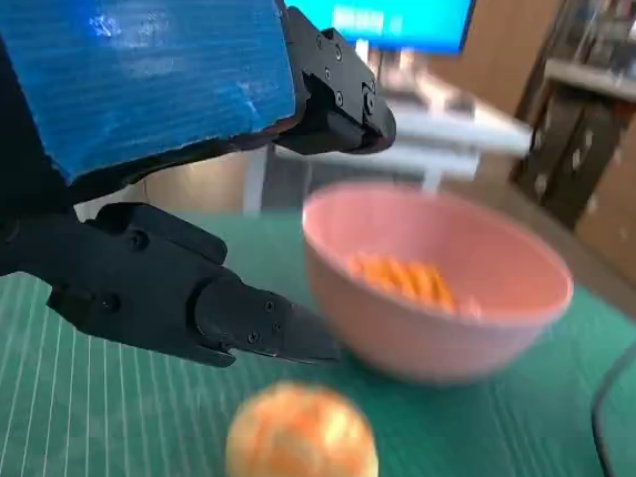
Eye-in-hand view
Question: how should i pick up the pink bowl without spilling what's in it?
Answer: keep it level, supporting both sides

Question: How far does the camera sit from the bowl seen at (x=441, y=331), in cm?
Answer: 24.6 cm

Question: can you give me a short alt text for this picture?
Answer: black gripper near a pink bowl on a green surface

Question: What's the depth of the point seen at (x=302, y=447) in this frame, in cm?
Answer: 19.4 cm

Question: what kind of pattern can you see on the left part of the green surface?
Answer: it has thin, pale lines running across it.

Question: So how far is the spot at pixel (x=26, y=352) from the spot at pixel (x=289, y=199), in cm?
Answer: 110.3 cm

Question: How far does the camera sit from the spot at pixel (x=250, y=453), in cm?
Answer: 19.7 cm

